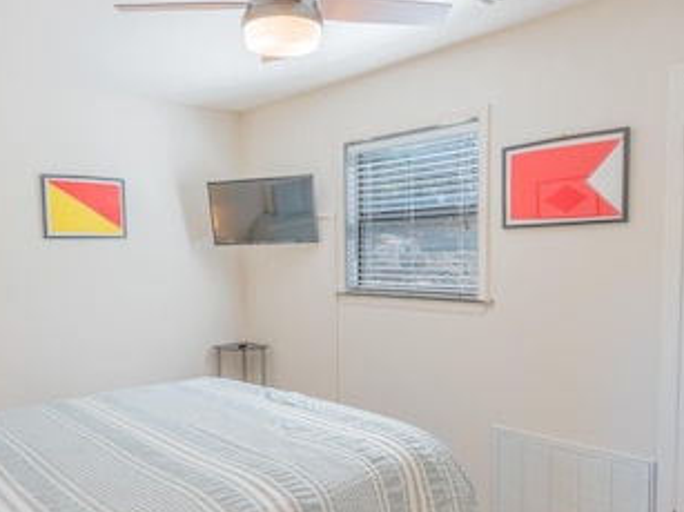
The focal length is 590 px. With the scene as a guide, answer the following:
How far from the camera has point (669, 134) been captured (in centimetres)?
259

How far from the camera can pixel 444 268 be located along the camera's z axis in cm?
337

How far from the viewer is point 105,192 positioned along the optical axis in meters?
3.64

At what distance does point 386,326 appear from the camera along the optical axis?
3572 mm

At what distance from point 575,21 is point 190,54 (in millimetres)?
1830

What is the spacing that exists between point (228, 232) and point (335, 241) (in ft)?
2.54

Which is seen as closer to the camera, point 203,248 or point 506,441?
point 506,441

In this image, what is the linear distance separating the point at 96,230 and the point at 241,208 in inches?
38.6

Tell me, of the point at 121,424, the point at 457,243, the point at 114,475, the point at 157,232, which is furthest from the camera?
the point at 157,232

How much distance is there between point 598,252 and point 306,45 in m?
1.59

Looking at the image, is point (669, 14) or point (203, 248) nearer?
point (669, 14)

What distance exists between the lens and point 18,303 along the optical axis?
3222 millimetres

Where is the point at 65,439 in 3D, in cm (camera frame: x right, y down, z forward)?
(-108, 71, 210)

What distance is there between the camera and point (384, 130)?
3.57 m

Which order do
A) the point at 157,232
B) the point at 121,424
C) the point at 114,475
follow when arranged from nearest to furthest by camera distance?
1. the point at 114,475
2. the point at 121,424
3. the point at 157,232

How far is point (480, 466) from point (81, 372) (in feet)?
7.93

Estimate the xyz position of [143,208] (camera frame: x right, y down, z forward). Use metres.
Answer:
(-1.37, -0.32, 3.87)

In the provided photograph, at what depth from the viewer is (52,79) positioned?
3375mm

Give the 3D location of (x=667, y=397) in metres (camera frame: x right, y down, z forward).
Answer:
(1.29, 0.59, 2.57)

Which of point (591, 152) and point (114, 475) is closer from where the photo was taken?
point (114, 475)

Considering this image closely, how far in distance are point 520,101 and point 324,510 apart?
2.16 meters

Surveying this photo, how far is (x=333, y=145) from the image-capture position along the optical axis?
384 cm

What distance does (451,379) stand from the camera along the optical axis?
10.7 ft
